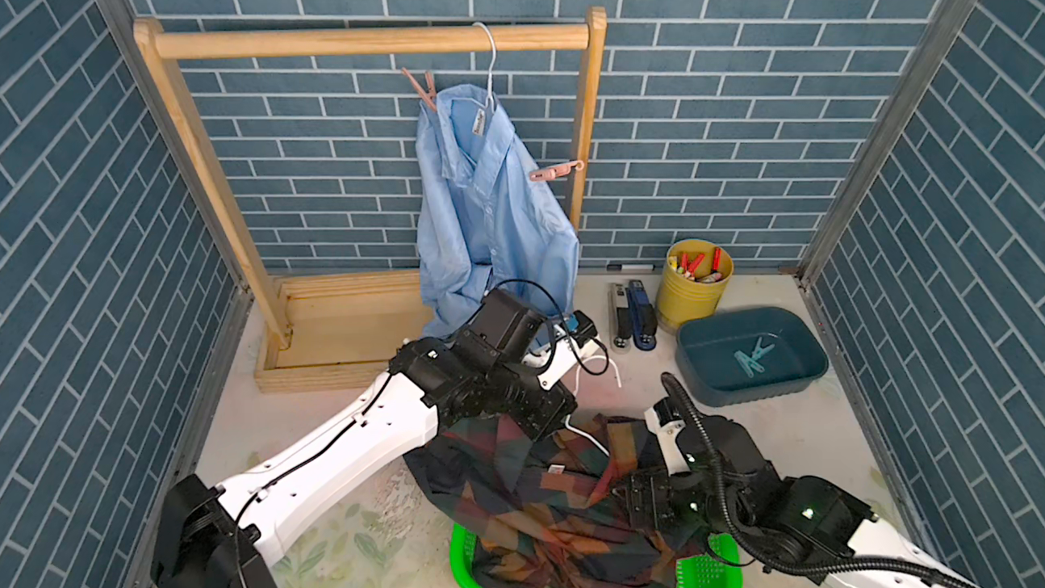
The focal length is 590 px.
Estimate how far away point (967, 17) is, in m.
0.851
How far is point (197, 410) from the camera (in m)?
1.078
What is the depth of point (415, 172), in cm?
99.4
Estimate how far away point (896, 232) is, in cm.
100.9
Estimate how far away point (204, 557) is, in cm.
47.1
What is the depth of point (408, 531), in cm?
89.3
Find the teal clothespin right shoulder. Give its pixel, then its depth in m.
(750, 364), 1.077 m
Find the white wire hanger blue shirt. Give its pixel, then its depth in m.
(491, 103), 0.778 m
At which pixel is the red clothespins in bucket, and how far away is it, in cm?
(683, 262), 107.0 cm
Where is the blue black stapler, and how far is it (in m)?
(643, 314), 1.109 m
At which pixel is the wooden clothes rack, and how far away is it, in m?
(320, 329), 1.136 m
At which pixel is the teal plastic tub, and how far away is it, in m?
(724, 358), 1.100 m
